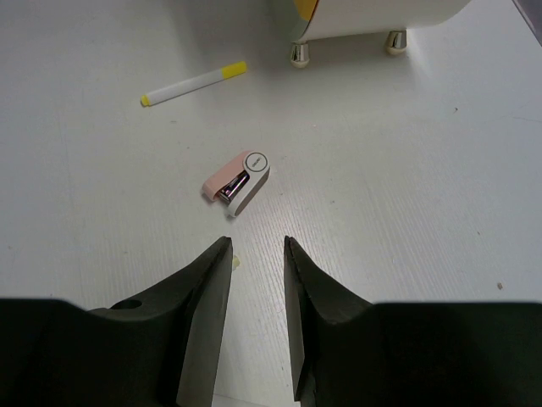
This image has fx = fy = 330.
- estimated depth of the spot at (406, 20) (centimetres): 33.2
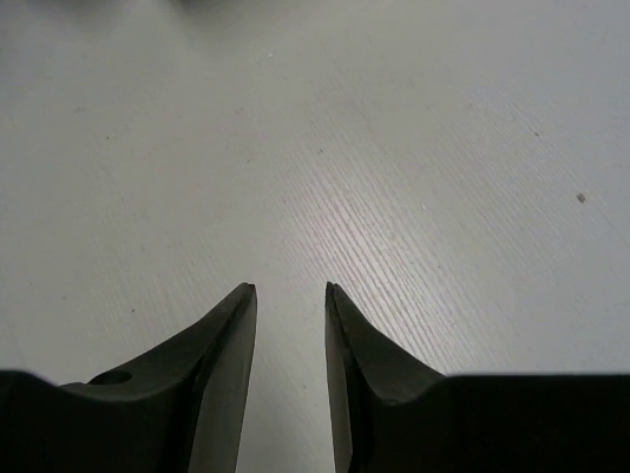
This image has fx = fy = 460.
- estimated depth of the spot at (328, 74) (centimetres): 35.5
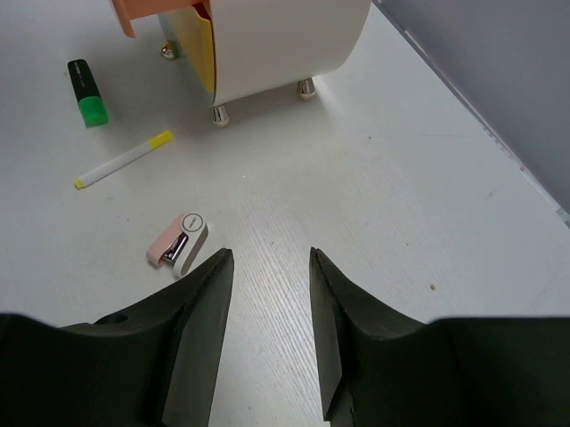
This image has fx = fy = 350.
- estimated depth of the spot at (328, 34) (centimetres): 34.9
